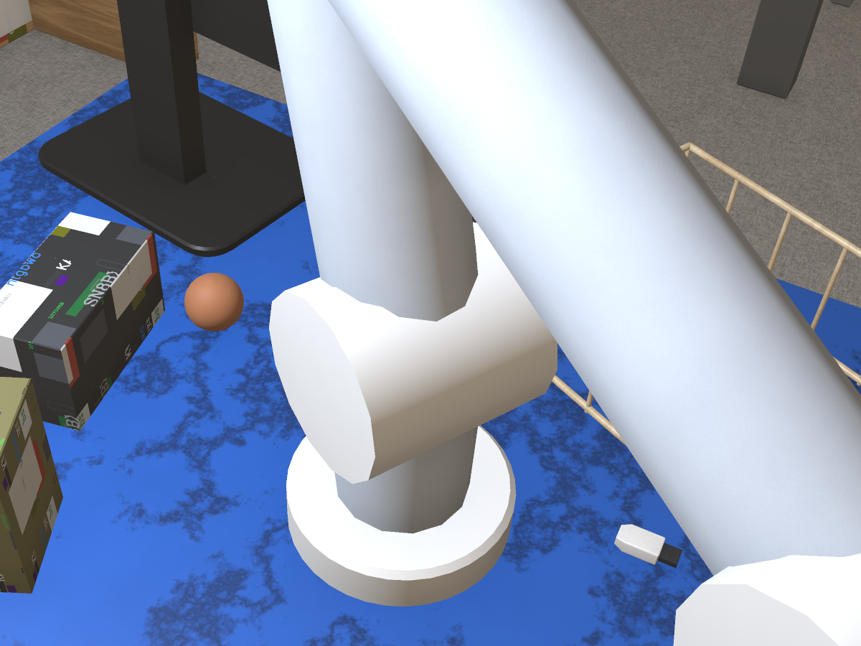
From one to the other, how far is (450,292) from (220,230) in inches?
14.97

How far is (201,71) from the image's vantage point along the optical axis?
7.446ft

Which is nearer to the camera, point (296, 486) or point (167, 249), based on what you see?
point (296, 486)

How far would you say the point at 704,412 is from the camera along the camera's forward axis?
0.374m

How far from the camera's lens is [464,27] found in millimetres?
405

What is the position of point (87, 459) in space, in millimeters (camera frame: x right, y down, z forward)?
(-223, 89, 698)

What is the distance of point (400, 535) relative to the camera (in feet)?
2.061

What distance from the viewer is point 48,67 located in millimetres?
2242

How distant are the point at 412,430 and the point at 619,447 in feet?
0.812

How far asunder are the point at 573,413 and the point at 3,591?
384 millimetres

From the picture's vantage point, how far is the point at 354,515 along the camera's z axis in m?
0.634

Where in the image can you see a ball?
[214, 301]

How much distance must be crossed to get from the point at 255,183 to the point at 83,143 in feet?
0.531

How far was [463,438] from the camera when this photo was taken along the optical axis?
0.595 meters

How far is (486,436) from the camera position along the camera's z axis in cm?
68.9

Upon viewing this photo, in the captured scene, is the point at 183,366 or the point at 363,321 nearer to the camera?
the point at 363,321

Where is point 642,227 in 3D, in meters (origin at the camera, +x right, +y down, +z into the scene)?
(0.076, -0.034, 0.385)

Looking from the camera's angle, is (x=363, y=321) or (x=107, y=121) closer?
(x=363, y=321)
